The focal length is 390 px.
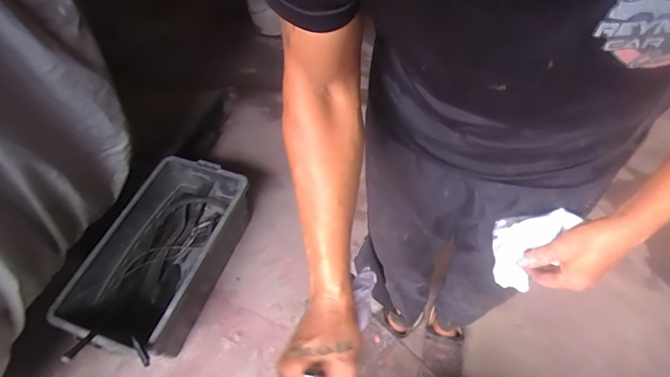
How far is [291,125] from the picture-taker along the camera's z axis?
412 mm

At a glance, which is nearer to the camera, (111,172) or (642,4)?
(642,4)

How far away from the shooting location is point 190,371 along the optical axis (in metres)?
1.110

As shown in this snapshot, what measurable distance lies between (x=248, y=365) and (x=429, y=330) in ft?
1.738

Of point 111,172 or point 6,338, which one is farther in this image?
point 111,172

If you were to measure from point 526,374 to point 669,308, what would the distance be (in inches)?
19.64

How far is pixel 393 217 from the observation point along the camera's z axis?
0.681 metres

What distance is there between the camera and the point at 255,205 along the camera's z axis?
1420 millimetres

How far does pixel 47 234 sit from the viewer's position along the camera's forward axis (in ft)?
3.196

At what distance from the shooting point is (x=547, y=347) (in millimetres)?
1162

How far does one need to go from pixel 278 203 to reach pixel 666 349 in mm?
1268

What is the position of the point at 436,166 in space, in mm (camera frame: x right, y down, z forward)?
(154, -34, 595)

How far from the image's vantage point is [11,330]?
0.962 meters

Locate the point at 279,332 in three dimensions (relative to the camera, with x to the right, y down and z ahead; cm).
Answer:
(-16.9, 43.7, 118.6)

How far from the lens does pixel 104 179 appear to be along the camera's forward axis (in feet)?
3.708

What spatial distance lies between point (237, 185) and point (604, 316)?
1.209 m

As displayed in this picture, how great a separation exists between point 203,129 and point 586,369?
1457 millimetres

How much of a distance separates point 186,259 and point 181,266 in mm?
28

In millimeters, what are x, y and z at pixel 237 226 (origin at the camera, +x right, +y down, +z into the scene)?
(-317, 125, 1274)

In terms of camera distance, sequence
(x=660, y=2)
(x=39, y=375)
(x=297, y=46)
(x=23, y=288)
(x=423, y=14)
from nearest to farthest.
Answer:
(x=660, y=2), (x=423, y=14), (x=297, y=46), (x=23, y=288), (x=39, y=375)

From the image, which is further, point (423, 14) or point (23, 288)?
point (23, 288)

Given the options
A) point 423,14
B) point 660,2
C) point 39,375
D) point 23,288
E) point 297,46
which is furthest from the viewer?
point 39,375

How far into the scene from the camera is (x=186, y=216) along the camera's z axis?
1.353m
